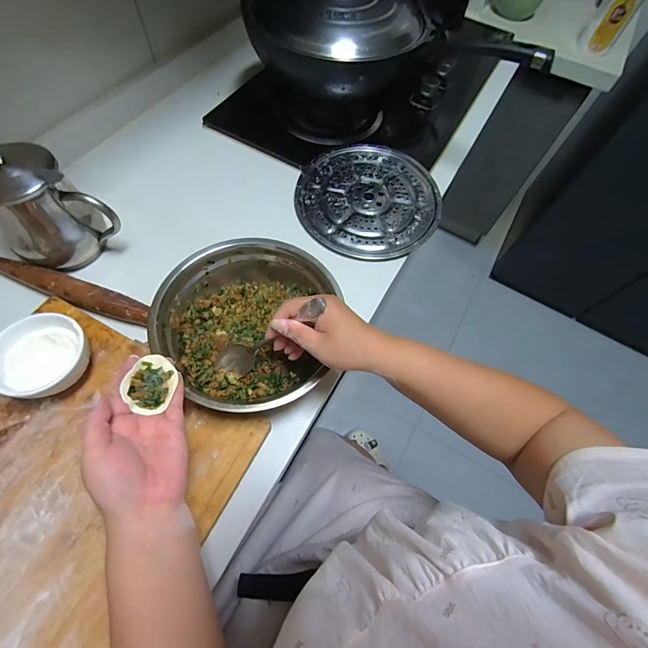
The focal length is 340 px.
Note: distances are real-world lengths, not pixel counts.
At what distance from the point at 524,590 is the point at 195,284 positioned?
44.4 cm

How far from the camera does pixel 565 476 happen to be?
0.28 m

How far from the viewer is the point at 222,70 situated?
2.512 ft

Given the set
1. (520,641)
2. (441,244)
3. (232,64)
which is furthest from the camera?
(441,244)

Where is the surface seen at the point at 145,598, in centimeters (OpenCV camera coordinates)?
(-13.0, 19.9, 25.0)

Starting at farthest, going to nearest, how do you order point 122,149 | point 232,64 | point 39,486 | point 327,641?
point 232,64 → point 122,149 → point 39,486 → point 327,641

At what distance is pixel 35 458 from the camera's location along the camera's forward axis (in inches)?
14.89

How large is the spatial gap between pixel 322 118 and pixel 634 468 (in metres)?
0.70

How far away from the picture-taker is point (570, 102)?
39.02 inches

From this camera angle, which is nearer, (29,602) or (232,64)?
(29,602)

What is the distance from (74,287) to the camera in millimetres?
465

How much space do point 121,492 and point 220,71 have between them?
0.85 m

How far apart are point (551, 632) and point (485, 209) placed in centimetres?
149.9

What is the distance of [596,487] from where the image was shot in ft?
0.83

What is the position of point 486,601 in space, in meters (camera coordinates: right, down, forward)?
(0.107, 0.182, 0.226)

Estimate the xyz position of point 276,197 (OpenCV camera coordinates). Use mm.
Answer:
(-84, -225, 614)

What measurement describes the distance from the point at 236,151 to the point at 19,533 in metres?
0.63

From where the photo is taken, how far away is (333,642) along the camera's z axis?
0.25 meters

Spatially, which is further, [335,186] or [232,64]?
[232,64]

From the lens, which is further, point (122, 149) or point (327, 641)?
point (122, 149)

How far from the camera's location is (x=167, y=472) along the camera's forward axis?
291 millimetres

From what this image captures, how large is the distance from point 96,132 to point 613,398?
192.0cm

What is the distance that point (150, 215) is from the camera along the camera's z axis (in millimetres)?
575
